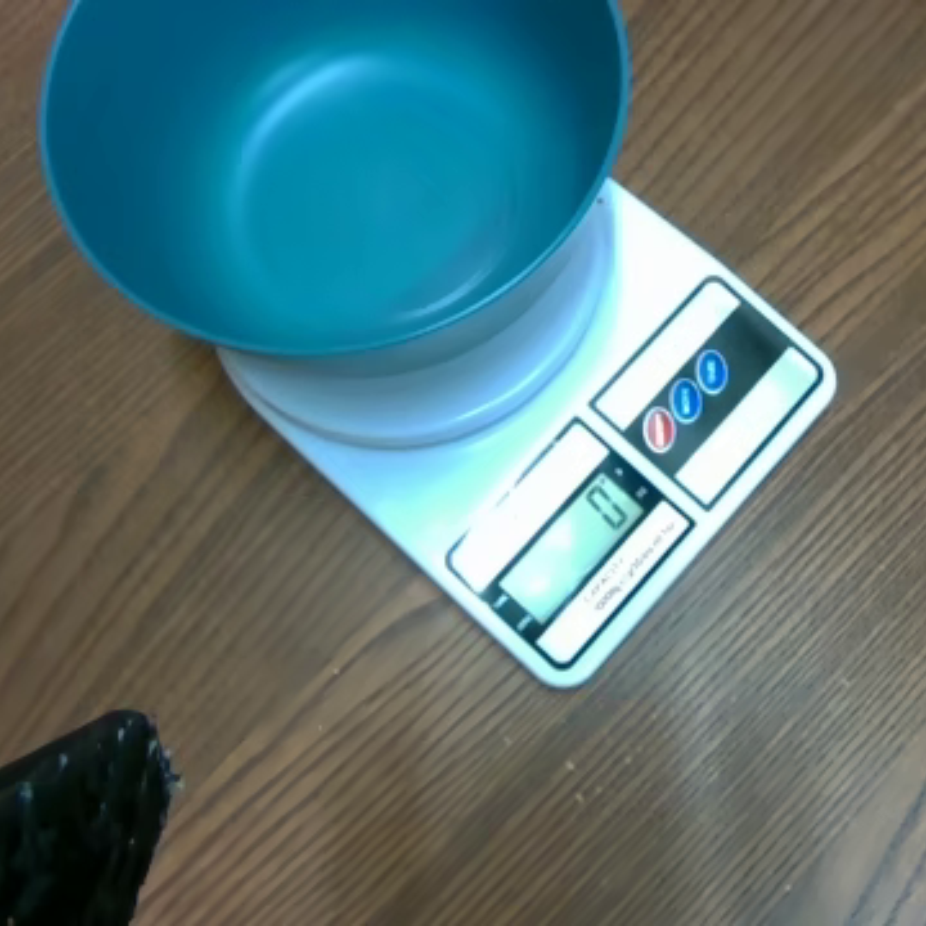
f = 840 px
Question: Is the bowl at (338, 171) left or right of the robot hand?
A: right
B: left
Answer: B

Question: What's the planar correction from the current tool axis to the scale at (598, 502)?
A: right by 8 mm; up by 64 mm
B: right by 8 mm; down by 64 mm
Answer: B

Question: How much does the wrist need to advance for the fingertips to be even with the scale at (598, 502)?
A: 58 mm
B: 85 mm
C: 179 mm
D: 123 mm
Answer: C

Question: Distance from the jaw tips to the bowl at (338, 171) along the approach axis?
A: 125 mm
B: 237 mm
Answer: B

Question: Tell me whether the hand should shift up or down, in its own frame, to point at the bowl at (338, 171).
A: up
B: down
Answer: A

